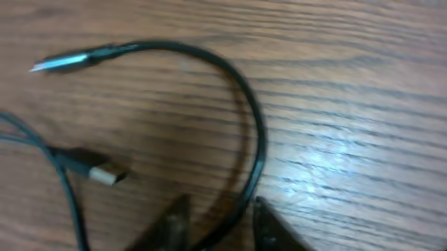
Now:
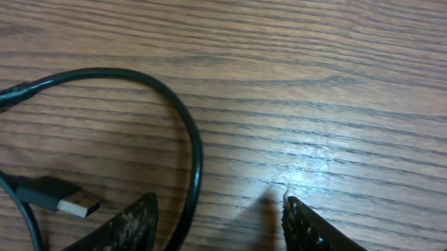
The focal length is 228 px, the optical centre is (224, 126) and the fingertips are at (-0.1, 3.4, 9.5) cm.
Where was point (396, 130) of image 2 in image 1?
[424, 114]
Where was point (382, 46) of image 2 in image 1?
[416, 24]
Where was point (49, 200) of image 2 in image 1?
[82, 167]
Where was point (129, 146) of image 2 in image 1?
[153, 123]
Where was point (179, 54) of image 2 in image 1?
[200, 34]
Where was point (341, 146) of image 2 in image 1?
[362, 129]
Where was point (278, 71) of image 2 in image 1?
[300, 51]
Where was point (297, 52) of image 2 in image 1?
[321, 31]
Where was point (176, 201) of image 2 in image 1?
[194, 175]
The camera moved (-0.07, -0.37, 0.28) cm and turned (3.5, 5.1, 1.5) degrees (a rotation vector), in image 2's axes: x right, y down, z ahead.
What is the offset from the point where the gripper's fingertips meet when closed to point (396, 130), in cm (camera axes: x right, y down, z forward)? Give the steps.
Match in image 1: (424, 114)
Lens distortion: small
With the camera's turn undone = (424, 114) rotated by (-3.5, -5.1, -1.5) degrees = (390, 124)
Parallax in x = 390 - 396 = -6 px, too small to triangulate
Depth by eye ~ 11.8 cm
Right of the camera = (x - centre x) * depth / focal length = (396 - 224) * 11.8 / 228 = 8.9 cm
Down from the camera = (y - centre y) * depth / focal length = (130 - 126) * 11.8 / 228 = 0.2 cm
Offset = (right, down, depth) - fingertips = (8.9, 0.2, 11.8) - (-0.1, 3.4, 9.5) = (9.0, -3.2, 2.3) cm
Between the fingers? no
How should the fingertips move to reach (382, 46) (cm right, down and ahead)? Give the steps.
Match in image 1: (416, 24)
Lens distortion: small
With the camera's turn undone = (416, 24) rotated by (-3.5, -5.1, -1.5) degrees = (377, 42)
Parallax in x = 377 - 382 = -5 px, too small to triangulate
Depth by eye ~ 12.9 cm
Right of the camera ~ 9.1 cm
Down from the camera ~ -4.6 cm
Offset = (right, down, depth) - fingertips = (9.1, -4.6, 12.9) - (-0.1, 3.4, 9.5) = (9.2, -8.0, 3.4) cm
Between the fingers? no
